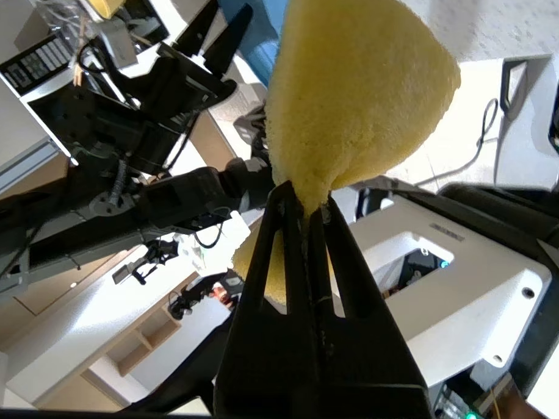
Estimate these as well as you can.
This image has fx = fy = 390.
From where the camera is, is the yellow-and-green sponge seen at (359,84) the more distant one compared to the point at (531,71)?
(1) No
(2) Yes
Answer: (1) No
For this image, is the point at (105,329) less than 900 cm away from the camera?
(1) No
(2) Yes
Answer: (2) Yes
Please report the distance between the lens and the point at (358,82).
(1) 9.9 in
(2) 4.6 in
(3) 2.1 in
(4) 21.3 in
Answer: (2) 4.6 in
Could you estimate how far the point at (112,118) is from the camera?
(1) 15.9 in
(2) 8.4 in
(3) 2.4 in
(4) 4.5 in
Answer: (1) 15.9 in
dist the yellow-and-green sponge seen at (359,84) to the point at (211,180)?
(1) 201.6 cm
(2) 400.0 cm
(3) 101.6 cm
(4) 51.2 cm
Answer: (4) 51.2 cm
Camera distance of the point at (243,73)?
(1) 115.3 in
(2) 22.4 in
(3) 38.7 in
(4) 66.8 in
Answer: (2) 22.4 in
